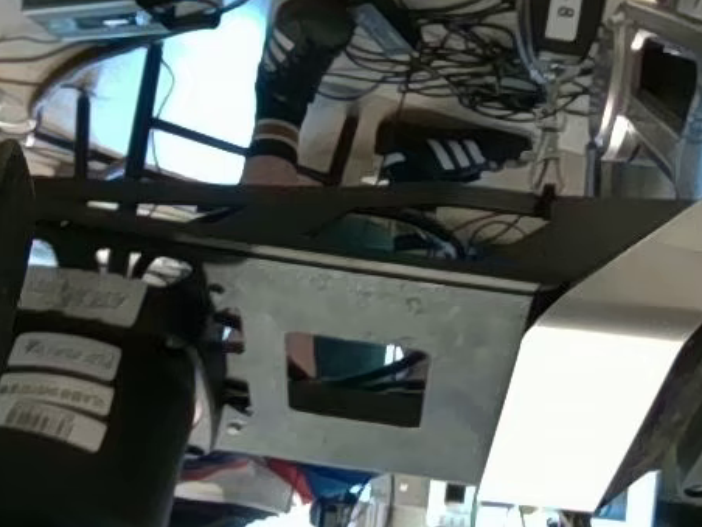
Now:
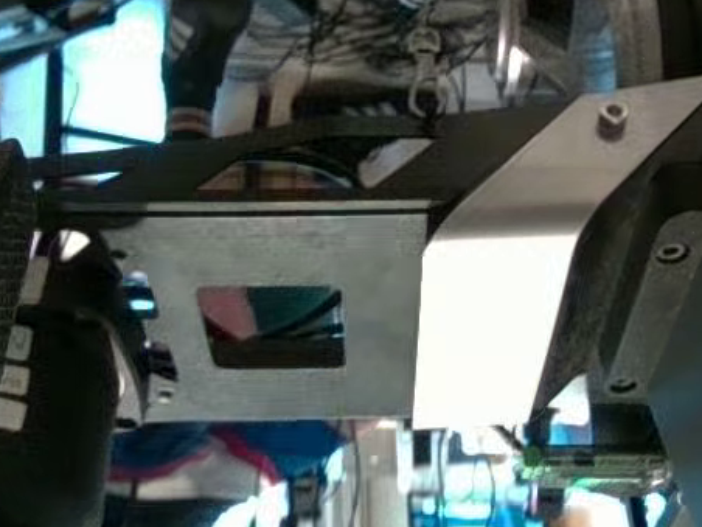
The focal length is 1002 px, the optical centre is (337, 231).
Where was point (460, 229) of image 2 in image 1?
[565, 318]
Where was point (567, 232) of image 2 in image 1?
[674, 337]
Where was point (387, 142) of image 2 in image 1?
[499, 216]
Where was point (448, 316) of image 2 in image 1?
[535, 398]
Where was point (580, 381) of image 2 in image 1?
[652, 477]
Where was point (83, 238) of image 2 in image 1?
[184, 268]
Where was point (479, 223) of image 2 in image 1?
[585, 315]
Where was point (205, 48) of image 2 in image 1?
[303, 63]
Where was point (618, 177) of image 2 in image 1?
out of view
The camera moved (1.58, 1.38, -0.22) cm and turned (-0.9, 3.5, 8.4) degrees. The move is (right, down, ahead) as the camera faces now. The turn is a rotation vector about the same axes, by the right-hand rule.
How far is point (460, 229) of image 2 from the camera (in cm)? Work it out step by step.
Same point in image 1: (565, 318)
Lens distortion: small
Corrected for the turn = (565, 318) rotated by (0.9, -3.5, -8.4) degrees = (510, 272)
Disparity in x = 510 - 460 = 50 px
Pixels from centre = 510 - 337 = 173 px
Depth = (focal length · move right - pixels from centre · move ahead) / disparity = (1002 · 1.58 - 173 · (-0.22)) / 50 = (1583.16 - (-38.06)) / 50 = 1621.22 / 50 = 32.4 cm
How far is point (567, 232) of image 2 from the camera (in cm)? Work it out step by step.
Same point in image 1: (674, 337)
Lens distortion: small
Corrected for the turn = (674, 337) rotated by (0.9, -3.5, -8.4) degrees = (617, 274)
Disparity in x = 617 - 567 = 50 px
Pixels from centre = 617 - 337 = 280 px
Depth = (focal length · move right - pixels from centre · move ahead) / disparity = (1002 · 1.58 - 280 · (-0.22)) / 50 = (1583.16 - (-61.6)) / 50 = 1644.76 / 50 = 32.9 cm
